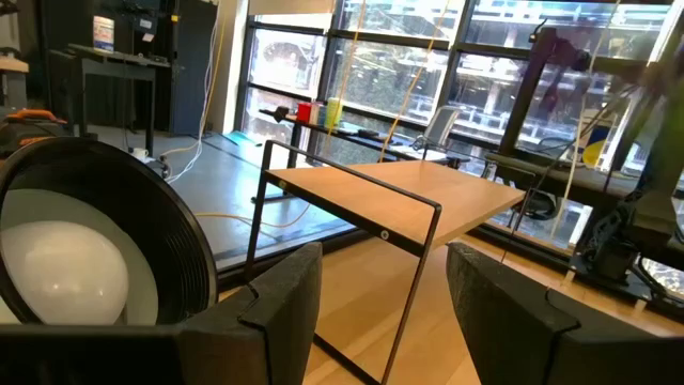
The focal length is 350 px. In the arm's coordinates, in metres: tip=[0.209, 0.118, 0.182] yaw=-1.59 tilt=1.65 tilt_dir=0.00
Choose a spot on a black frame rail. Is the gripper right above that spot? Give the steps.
Black frame rail: at (419, 249)
Spot straight below the gripper: below the picture
Offset right in the picture ≈ 0.058 m
Offset up in the picture ≈ 0.142 m
Picture right, in the arm's axes = (cos(yaw), sin(yaw)) = (cos(-1.59), sin(-1.59)) = (-0.019, -1.000)
Picture up, in the arm's axes = (-sin(yaw), cos(yaw)) = (1.000, -0.019)
Move = offset right × picture right + offset up × picture up = 0.058 × (-0.019, -1.000) + 0.142 × (1.000, -0.019) = (0.141, -0.061) m
Goal = tip + move = (0.209, 0.118) + (0.141, -0.061) = (0.350, 0.057) m
Length of the move = √(0.141² + (-0.061)²) = 0.154 m
Lined up (within 0.02 m)? 0.154 ≥ 0.02, so no
